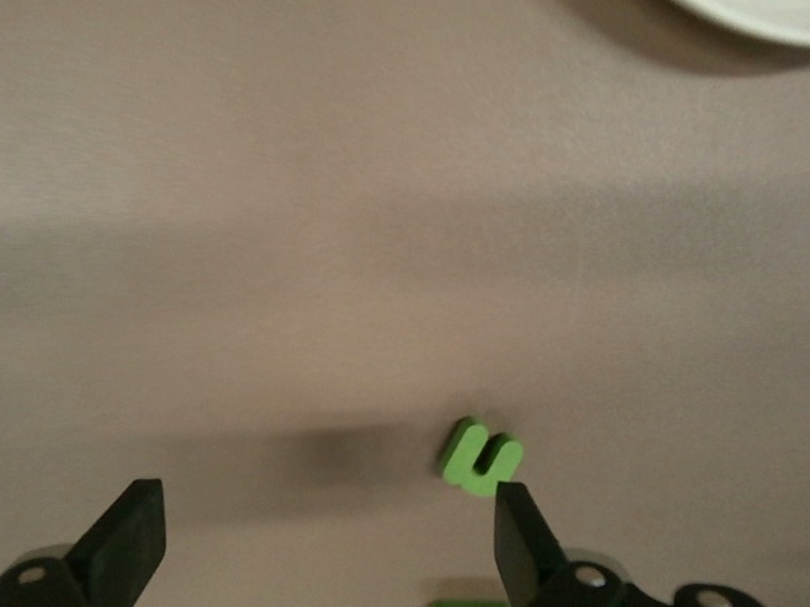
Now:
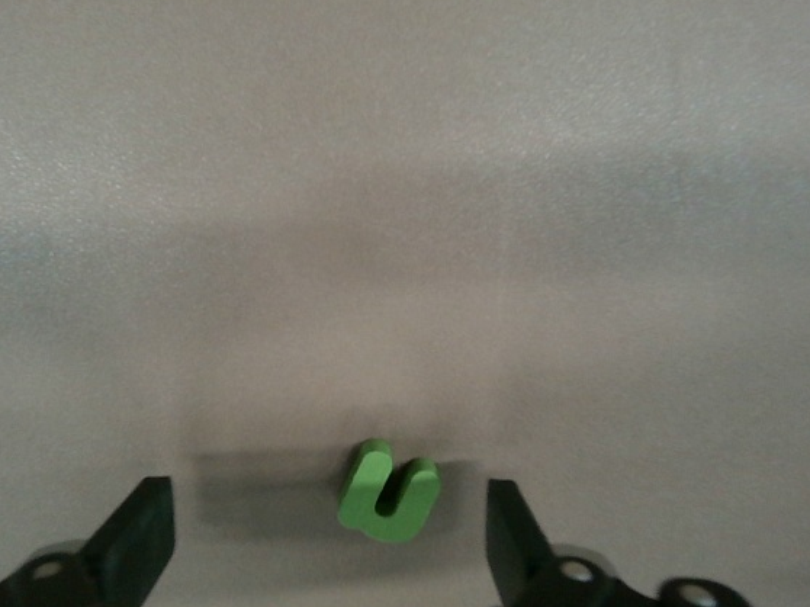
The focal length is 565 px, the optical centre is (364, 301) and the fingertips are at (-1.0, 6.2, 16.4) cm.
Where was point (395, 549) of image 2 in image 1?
[486, 501]
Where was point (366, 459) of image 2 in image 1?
[467, 431]
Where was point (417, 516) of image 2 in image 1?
[503, 476]
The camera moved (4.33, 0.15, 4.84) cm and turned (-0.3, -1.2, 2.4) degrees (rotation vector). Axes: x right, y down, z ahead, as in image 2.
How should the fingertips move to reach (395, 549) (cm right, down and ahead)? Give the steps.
Same point in image 1: (486, 501)
Lens distortion: small
Corrected for the turn = (486, 501) rotated by (0.3, 1.2, -2.4) degrees = (506, 493)
Shift in x = 506 - 395 = 111 px
Pixels from centre = 506 - 364 = 142 px
Depth = (focal length * move right - pixels from centre * move ahead) / shift = (565 * 4.33 - 142 * 4.84) / 111 = (2446.45 - 687.28) / 111 = 1759.17 / 111 = 15.8 cm
Right of the camera = (x - centre x) * depth / focal length = (395 - 364) * 15.8 / 565 = 0.9 cm
Down from the camera = (y - centre y) * depth / focal length = (549 - 301) * 15.8 / 565 = 6.9 cm
From the fingertips = (right, down, depth) - fingertips = (0.9, 6.9, 15.8) - (-1.0, 6.2, 16.4) = (1.9, 0.7, -0.6) cm
Between the fingers? yes
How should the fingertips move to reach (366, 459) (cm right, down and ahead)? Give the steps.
Same point in image 1: (467, 431)
Lens distortion: small
Corrected for the turn = (467, 431) rotated by (0.3, 1.2, -2.4) degrees = (484, 424)
Shift in x = 484 - 366 = 118 px
Pixels from centre = 484 - 364 = 120 px
Depth = (focal length * move right - pixels from centre * move ahead) / shift = (565 * 4.33 - 120 * 4.84) / 118 = (2446.45 - 580.8) / 118 = 1865.65 / 118 = 15.8 cm
Right of the camera = (x - centre x) * depth / focal length = (366 - 364) * 15.8 / 565 = 0.1 cm
Down from the camera = (y - centre y) * depth / focal length = (459 - 301) * 15.8 / 565 = 4.4 cm
From the fingertips = (right, down, depth) - fingertips = (0.1, 4.4, 15.8) - (-1.0, 6.2, 16.4) = (1.1, -1.8, -0.6) cm
Between the fingers? maybe
